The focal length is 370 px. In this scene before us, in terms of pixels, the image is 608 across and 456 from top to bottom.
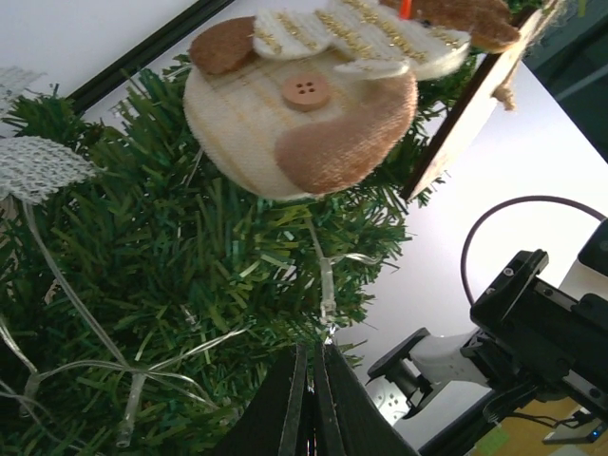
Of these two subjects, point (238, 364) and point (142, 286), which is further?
point (238, 364)

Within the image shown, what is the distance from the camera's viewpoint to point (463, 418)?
2.508 feet

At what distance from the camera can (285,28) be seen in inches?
4.92

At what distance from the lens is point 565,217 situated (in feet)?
2.575

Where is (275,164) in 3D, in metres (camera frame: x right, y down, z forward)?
(-0.009, -0.019, 0.106)

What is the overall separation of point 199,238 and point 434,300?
723mm

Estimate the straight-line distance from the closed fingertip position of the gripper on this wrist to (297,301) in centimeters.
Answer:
6.3

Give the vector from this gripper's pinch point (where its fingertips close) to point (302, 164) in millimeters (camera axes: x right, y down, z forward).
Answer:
(-2, -52, 3)

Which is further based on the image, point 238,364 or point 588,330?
point 588,330

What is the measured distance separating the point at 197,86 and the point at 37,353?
0.486 ft

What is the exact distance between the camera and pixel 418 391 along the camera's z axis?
0.589m

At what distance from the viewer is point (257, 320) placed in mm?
169

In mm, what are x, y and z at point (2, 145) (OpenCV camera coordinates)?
(-115, -32, 139)

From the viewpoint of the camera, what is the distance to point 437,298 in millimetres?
775

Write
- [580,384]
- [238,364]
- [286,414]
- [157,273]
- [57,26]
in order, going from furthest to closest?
1. [57,26]
2. [580,384]
3. [238,364]
4. [157,273]
5. [286,414]

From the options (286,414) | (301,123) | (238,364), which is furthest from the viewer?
(238,364)

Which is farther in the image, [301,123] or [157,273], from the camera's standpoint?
[157,273]

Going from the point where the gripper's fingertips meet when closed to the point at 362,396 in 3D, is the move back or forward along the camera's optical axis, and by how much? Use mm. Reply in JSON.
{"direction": "back", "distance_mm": 29}

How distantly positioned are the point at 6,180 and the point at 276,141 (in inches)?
3.84

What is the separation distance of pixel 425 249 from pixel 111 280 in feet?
2.296

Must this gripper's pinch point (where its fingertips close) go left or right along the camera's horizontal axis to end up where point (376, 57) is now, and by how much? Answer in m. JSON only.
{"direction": "right", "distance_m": 0.021}

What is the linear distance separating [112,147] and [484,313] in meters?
0.269

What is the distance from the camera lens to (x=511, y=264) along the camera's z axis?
0.287 m

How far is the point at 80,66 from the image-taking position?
2.339ft

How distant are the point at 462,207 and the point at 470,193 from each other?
3.6cm

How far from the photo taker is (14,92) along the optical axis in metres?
0.170

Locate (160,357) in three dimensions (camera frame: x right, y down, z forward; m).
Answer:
(-0.071, 0.061, 0.177)
